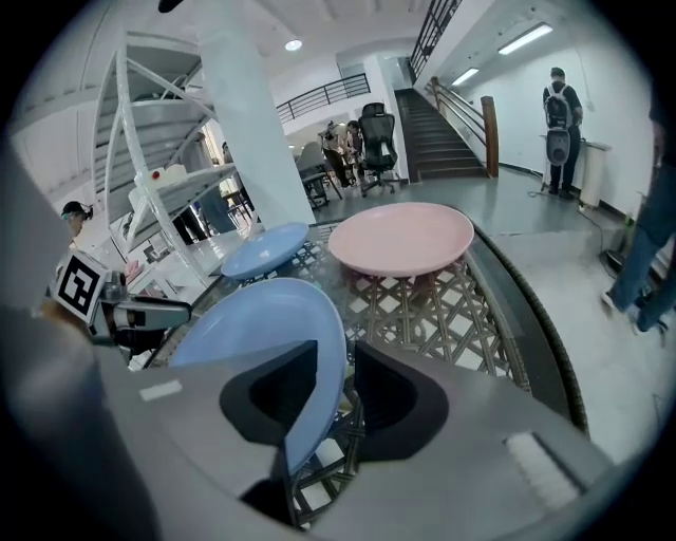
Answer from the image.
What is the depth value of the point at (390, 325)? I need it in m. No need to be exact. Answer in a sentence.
From the lens, the point at (390, 325) is about 0.17 m away.

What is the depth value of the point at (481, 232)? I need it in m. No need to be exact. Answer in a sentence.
From the lens, the point at (481, 232) is about 0.23 m away.

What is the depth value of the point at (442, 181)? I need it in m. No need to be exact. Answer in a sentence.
From the lens, the point at (442, 181) is about 1.94 m away.

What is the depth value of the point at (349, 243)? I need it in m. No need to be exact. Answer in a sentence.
From the lens, the point at (349, 243) is about 0.31 m away.

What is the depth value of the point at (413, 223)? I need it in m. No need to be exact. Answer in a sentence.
From the lens, the point at (413, 223) is about 0.32 m away.

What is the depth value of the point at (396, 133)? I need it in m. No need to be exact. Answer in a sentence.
From the lens, the point at (396, 133) is about 1.78 m away.

